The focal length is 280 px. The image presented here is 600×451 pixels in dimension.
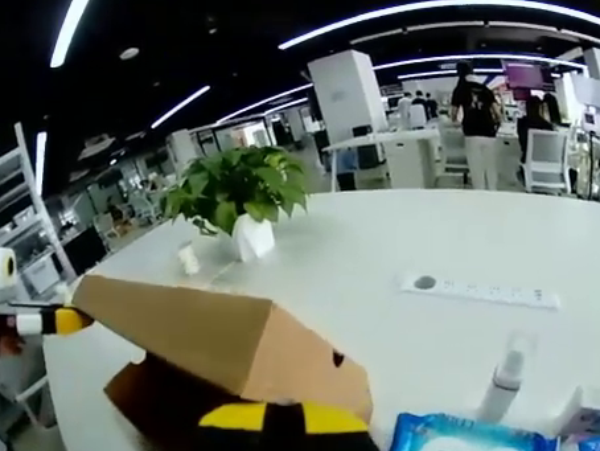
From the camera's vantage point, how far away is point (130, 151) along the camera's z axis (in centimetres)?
591.6

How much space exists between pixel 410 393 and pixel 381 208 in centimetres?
65.8

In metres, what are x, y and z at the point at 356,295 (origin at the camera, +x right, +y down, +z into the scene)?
(0.100, 0.121, 0.472)

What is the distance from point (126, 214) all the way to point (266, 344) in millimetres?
6572

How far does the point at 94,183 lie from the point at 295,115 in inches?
201.02

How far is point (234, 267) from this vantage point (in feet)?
2.341

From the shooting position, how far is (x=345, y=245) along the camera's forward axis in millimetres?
670

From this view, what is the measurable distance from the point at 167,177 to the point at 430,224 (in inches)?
256.84

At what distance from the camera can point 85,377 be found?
0.390 metres

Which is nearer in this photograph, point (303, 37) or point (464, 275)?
point (464, 275)

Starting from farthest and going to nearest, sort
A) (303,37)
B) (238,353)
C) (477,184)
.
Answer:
(303,37), (477,184), (238,353)

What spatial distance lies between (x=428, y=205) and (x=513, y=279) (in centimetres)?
43.3

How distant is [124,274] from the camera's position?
950 mm

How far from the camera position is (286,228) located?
2.936 ft

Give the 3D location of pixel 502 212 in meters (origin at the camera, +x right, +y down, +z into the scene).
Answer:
(0.563, -0.062, 0.626)

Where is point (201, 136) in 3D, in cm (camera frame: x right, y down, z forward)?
(-234.4, -223.8, 628.5)

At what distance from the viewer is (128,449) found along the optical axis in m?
0.233

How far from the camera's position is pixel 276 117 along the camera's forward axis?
6.299 m

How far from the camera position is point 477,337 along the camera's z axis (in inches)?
11.81

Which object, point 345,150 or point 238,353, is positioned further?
point 345,150

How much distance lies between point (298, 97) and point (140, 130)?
376.4cm

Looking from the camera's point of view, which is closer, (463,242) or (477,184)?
(463,242)

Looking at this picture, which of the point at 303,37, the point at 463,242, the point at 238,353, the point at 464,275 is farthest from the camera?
the point at 303,37
